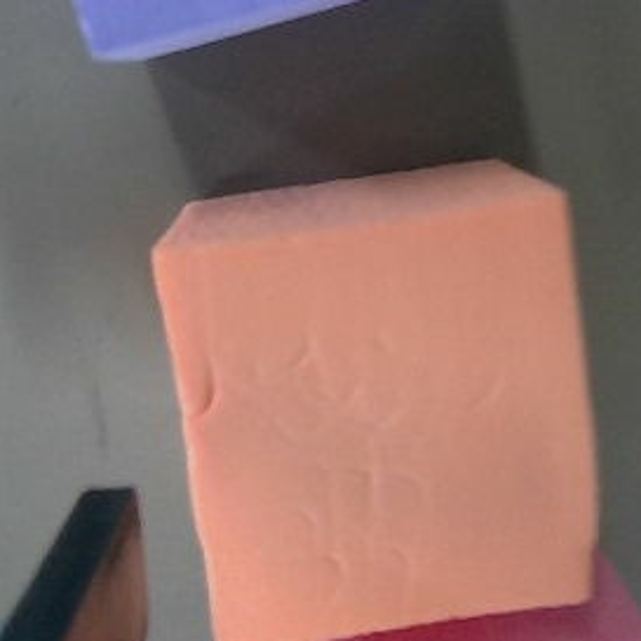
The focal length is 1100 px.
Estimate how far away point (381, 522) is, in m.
0.158
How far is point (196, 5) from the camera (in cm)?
14.2
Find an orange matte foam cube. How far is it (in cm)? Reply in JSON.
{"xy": [376, 332], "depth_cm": 15.4}
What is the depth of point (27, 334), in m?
0.209
